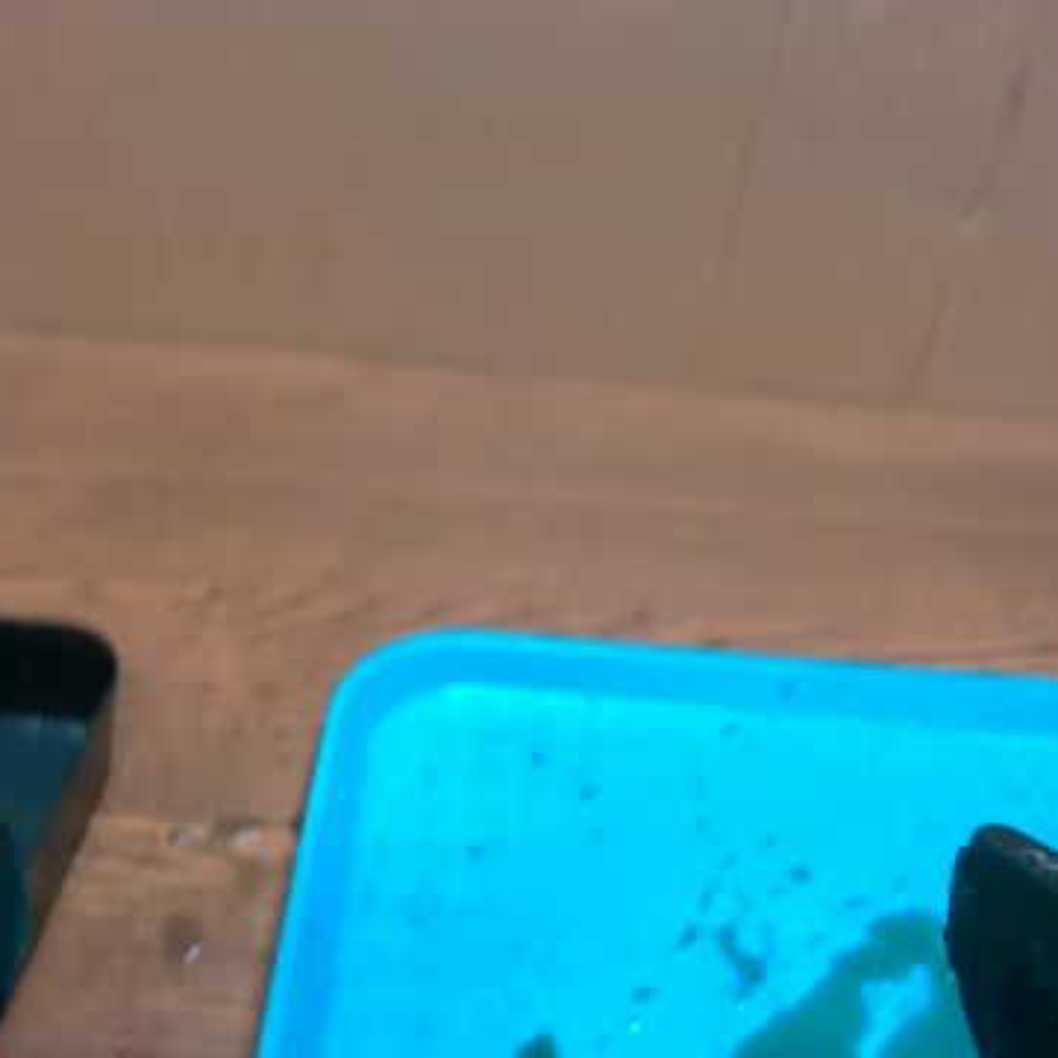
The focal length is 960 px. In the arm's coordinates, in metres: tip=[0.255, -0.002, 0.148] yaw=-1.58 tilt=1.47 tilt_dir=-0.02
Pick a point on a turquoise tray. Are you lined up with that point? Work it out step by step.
Turquoise tray: pixel (515, 824)
Where the gripper would land if lowered straight down: below the picture
Offset right in the picture ≈ 0.027 m
Offset up in the picture ≈ 0.141 m
Picture right, in the arm's axes = (cos(yaw), sin(yaw)) = (cos(-1.58), sin(-1.58)) = (-0.009, -1.000)
Picture up, in the arm's axes = (-sin(yaw), cos(yaw)) = (1.000, -0.009)
Move = offset right × picture right + offset up × picture up = 0.027 × (-0.009, -1.000) + 0.141 × (1.000, -0.009) = (0.141, -0.028) m
Goal = tip + move = (0.255, -0.002) + (0.141, -0.028) = (0.396, -0.030) m
Distance to move = √(0.141² + (-0.028)²) = 0.144 m
Lined up (within 0.02 m)? 0.144 ≥ 0.02, so no
